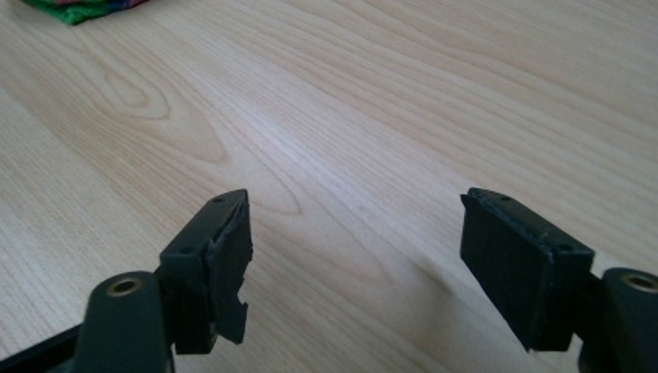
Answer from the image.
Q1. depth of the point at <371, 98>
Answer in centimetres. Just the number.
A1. 16.6

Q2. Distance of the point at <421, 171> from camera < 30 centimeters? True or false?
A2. true

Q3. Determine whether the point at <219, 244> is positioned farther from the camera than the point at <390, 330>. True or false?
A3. false

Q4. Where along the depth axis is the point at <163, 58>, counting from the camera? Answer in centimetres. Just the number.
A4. 17.6

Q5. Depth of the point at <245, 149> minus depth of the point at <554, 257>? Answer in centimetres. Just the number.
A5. 9.0

